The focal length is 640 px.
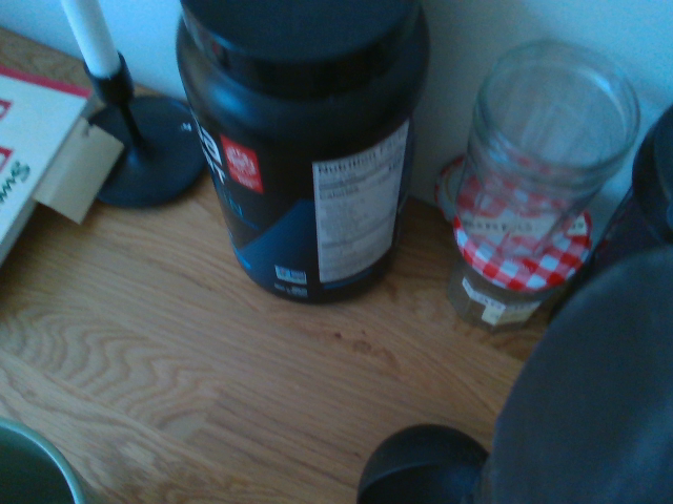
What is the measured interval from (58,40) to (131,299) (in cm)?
25.8

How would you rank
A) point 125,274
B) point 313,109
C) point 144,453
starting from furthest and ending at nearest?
point 125,274
point 144,453
point 313,109

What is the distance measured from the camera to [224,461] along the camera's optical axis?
423 millimetres

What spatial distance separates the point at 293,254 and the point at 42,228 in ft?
0.739

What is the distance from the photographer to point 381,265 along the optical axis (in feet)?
1.471

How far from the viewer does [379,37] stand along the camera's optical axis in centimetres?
26.0

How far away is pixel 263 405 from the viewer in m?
0.440

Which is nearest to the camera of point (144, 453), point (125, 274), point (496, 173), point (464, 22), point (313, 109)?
point (313, 109)

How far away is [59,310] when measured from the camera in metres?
0.468

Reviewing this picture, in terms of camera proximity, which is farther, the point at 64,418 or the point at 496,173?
the point at 64,418

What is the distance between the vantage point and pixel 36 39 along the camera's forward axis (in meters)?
0.579

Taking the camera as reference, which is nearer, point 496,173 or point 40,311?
point 496,173

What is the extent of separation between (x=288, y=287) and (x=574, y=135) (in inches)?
8.53

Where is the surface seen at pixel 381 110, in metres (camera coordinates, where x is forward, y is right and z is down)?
(0.292, 0.020, -0.062)

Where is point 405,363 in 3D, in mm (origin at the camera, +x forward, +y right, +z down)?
(456, 48, 84)

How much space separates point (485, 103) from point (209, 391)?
270mm

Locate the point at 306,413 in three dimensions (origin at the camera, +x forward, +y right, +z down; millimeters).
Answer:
(438, -22, 114)

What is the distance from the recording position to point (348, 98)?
278 mm

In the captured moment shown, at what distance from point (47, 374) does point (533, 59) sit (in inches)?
14.63

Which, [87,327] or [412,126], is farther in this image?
[87,327]

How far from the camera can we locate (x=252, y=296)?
476 millimetres

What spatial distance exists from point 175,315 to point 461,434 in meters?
0.218

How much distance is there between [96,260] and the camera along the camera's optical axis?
0.486 meters
